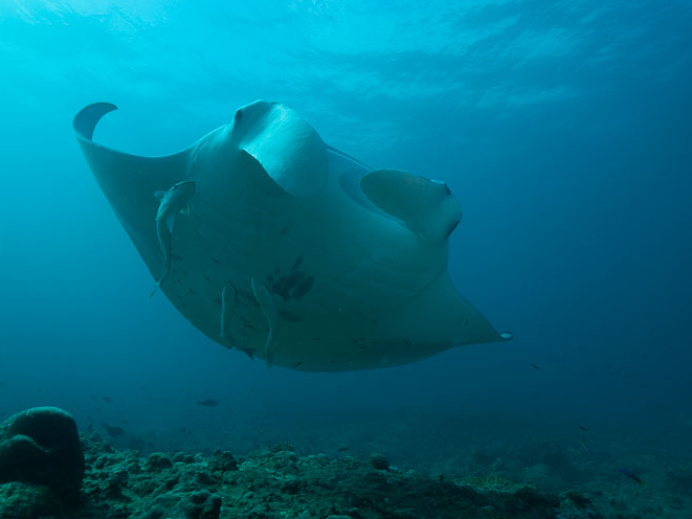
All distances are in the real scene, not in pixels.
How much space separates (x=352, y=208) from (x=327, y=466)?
2535 mm

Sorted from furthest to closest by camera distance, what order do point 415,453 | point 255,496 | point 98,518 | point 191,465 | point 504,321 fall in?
point 504,321 → point 415,453 → point 191,465 → point 255,496 → point 98,518

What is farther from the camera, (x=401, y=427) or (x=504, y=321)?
(x=504, y=321)

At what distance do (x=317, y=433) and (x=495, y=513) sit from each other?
16.2 meters

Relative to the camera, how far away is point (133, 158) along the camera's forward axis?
3435mm

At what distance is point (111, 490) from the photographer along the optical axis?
277cm

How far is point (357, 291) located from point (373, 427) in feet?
56.2

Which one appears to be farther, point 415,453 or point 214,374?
point 214,374

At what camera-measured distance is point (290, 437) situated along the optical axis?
52.8 ft

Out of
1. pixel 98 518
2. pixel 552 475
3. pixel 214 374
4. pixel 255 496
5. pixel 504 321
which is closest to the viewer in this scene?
pixel 98 518

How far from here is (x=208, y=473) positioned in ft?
10.6

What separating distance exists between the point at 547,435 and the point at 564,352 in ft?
196

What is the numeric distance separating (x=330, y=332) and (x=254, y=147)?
2.05m

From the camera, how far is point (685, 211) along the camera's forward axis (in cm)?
5506

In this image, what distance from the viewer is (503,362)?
51.3 meters

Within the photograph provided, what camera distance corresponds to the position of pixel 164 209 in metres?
2.89

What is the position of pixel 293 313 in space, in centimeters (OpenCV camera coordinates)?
(-50, 51, 368)

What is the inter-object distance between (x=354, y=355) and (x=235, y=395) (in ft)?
106

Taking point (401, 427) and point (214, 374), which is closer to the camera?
point (401, 427)

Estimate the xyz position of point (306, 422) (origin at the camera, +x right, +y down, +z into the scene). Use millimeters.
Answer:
(-2223, 8832, 20968)

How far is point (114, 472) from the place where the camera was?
3119mm

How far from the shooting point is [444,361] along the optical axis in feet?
159

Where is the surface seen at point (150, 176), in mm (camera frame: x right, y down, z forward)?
(-1749, -731, 3475)
